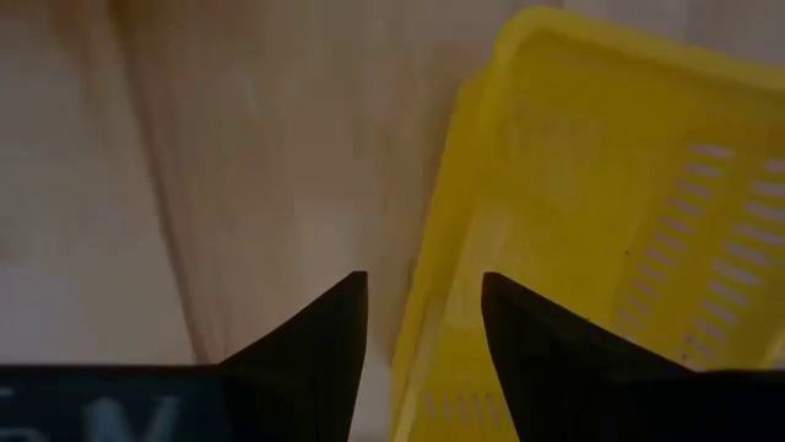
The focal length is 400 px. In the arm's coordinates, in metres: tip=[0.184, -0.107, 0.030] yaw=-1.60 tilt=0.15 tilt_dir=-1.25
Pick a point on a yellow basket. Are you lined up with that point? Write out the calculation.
Yellow basket: pixel (608, 195)
Going straight down, the gripper lands at: (403, 238)
Gap right in the image ≈ 0.081 m
Gap up in the image ≈ 0.014 m
Image right, in the arm's axes = (cos(yaw), sin(yaw)) = (cos(-1.60), sin(-1.60)) = (-0.029, -1.000)
Image up, in the arm's axes = (-sin(yaw), cos(yaw)) = (1.000, -0.029)
Move = gap right · image right + gap up · image up = 0.081 · (-0.029, -1.000) + 0.014 · (1.000, -0.029) = (0.012, -0.081) m
New position = tip + move = (0.184, -0.107) + (0.012, -0.081) = (0.196, -0.188) m
Length of the move = √(0.012² + (-0.081)²) = 0.082 m
Lined up (within 0.02 m)? 0.082 ≥ 0.02, so no
